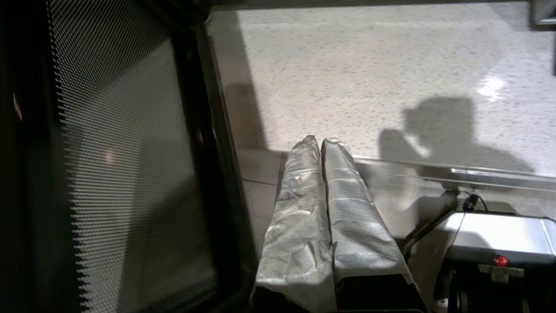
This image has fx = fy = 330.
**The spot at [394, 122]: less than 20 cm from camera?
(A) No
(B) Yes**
(A)

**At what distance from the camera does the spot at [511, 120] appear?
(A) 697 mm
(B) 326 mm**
(B)

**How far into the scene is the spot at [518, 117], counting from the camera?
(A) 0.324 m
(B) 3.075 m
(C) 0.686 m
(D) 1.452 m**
(A)

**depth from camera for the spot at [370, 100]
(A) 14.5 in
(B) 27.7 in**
(A)

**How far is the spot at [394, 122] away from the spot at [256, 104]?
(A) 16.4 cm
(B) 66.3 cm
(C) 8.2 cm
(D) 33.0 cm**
(A)

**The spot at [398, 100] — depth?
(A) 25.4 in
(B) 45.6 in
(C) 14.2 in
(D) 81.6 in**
(C)

